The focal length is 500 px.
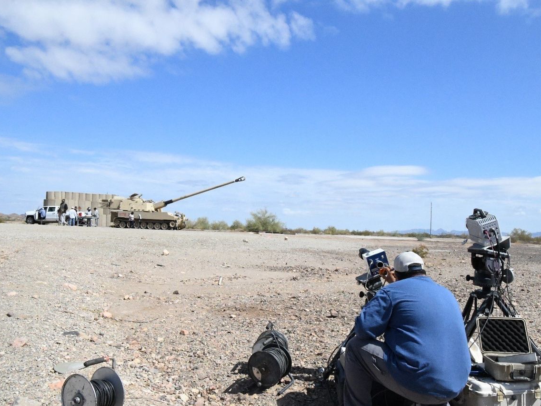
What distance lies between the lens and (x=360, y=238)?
4370cm

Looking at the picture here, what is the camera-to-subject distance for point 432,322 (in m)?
3.50

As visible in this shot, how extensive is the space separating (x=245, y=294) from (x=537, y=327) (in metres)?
5.59

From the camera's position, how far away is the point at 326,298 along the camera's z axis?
10.1m

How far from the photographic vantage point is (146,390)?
16.6ft

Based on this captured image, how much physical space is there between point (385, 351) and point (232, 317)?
4966 mm

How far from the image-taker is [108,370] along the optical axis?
412 centimetres

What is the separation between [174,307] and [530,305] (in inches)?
268

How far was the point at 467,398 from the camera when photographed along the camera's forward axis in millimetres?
3804

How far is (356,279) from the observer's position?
199 inches

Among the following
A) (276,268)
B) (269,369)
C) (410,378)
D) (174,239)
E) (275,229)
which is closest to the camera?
(410,378)

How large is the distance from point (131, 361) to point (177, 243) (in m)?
13.5

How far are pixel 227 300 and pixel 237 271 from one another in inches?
185

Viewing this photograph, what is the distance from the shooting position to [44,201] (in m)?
44.3

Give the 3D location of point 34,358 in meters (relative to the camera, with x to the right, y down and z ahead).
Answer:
(-2.49, 1.64, 5.32)

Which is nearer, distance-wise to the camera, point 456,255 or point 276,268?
point 276,268

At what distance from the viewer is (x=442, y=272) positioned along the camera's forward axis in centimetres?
1578

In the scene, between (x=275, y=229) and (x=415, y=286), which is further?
(x=275, y=229)

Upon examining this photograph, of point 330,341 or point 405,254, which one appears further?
point 330,341

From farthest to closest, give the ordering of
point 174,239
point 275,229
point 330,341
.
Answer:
1. point 275,229
2. point 174,239
3. point 330,341

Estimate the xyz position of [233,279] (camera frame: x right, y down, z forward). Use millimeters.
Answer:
(-988, 2017, 13236)

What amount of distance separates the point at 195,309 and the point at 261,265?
738cm

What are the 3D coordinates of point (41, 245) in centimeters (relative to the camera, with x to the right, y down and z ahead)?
(-677, 126, 1490)
